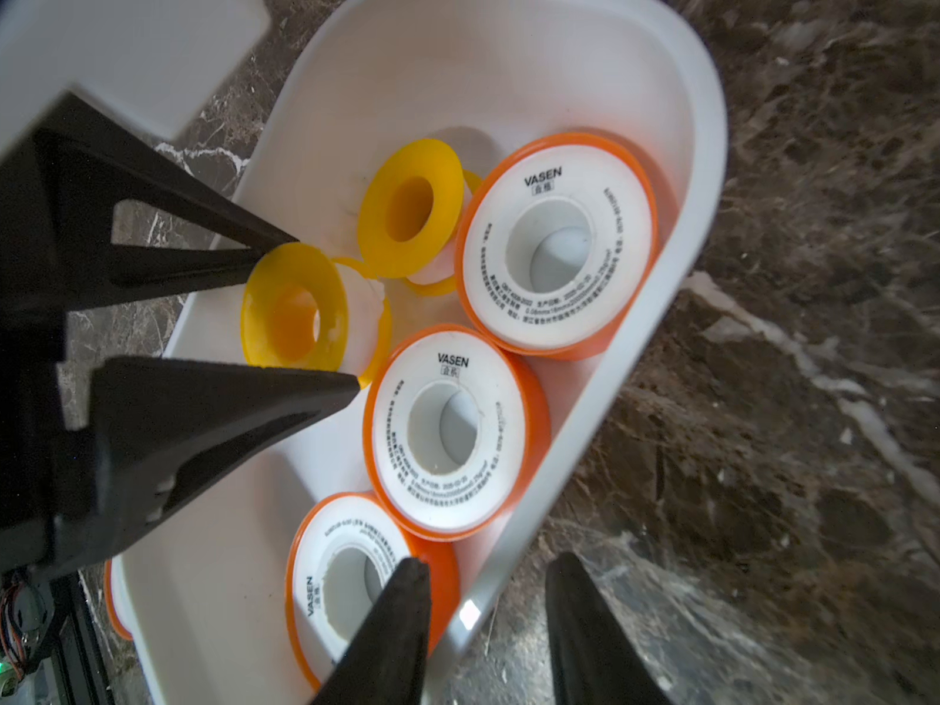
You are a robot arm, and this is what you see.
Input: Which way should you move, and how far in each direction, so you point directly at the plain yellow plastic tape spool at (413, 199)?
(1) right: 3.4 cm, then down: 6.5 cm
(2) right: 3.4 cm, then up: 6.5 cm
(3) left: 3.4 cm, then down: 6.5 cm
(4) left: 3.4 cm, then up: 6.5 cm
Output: (4) left: 3.4 cm, then up: 6.5 cm
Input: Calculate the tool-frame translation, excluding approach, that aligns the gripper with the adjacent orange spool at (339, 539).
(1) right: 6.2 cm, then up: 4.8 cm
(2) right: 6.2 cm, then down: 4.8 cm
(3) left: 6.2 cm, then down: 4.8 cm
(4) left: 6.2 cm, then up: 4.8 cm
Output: (3) left: 6.2 cm, then down: 4.8 cm
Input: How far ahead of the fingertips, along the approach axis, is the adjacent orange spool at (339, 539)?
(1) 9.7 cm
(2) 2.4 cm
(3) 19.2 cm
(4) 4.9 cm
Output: (4) 4.9 cm
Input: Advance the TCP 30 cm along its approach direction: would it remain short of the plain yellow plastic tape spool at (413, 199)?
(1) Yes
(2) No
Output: (2) No
